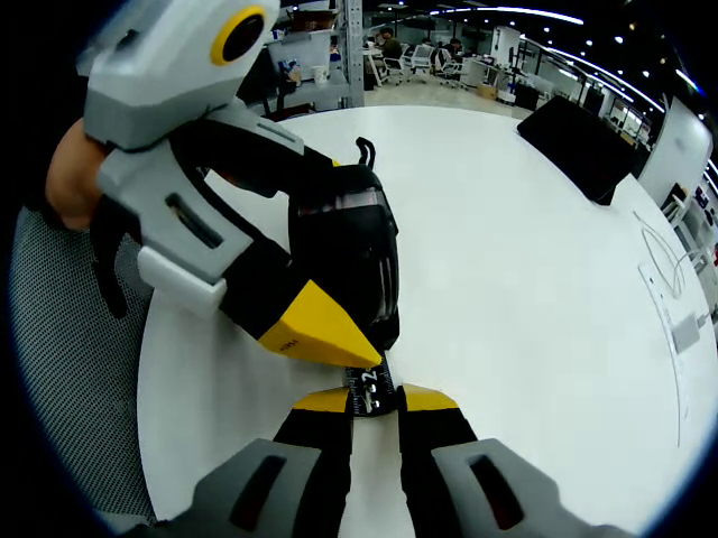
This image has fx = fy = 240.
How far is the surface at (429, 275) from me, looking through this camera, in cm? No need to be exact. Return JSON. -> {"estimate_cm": 17}
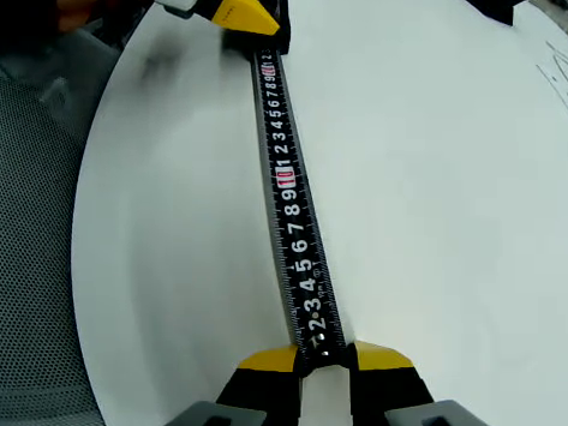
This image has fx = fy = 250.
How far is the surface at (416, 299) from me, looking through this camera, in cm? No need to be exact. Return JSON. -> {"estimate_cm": 12}
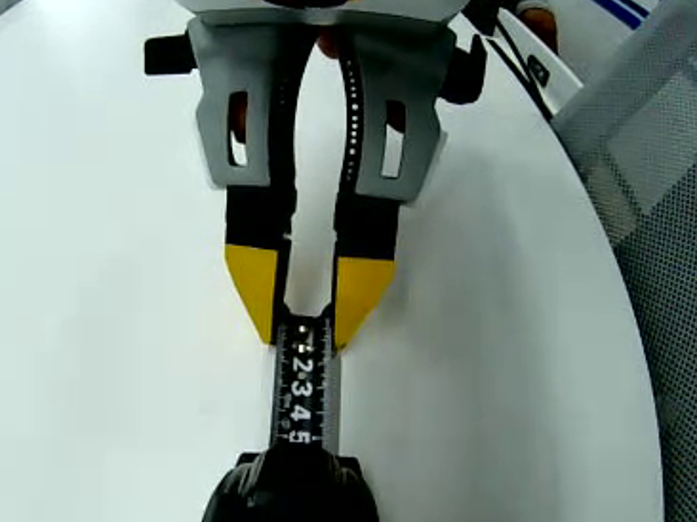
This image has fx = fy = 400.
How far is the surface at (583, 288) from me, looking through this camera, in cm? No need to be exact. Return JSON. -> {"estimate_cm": 21}
